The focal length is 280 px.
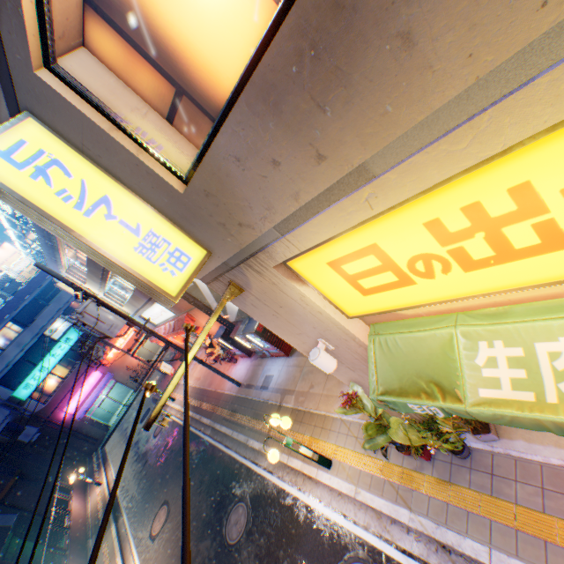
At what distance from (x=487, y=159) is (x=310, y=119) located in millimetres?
1193

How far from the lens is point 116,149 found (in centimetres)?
305

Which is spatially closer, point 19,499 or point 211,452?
point 211,452

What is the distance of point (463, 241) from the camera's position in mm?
2379

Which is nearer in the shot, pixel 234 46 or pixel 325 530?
pixel 234 46

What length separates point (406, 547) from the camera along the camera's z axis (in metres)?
5.43

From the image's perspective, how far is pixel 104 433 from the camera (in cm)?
3069

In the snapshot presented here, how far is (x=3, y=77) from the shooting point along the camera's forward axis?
286cm

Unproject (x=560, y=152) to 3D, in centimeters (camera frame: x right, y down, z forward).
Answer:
(163, -76, 165)

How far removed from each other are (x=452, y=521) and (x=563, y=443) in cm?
228

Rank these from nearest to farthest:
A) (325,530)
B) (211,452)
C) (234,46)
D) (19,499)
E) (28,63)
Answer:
(234,46)
(28,63)
(325,530)
(211,452)
(19,499)

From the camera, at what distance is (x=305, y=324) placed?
4684mm

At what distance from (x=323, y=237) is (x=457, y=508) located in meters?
5.72

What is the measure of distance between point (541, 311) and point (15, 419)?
39694 millimetres

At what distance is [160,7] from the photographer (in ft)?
7.72

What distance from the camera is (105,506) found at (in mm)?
18078

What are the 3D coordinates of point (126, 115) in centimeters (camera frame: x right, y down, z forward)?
(-168, -180, 305)

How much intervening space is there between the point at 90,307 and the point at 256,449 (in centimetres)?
823

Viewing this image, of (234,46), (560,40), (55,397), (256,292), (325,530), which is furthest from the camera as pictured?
(55,397)

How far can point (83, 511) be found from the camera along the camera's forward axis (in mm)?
19750

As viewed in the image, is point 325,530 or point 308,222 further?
point 325,530

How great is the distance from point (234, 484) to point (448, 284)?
36.2 feet

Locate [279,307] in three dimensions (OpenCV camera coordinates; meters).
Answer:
(-0.04, 0.42, 4.57)
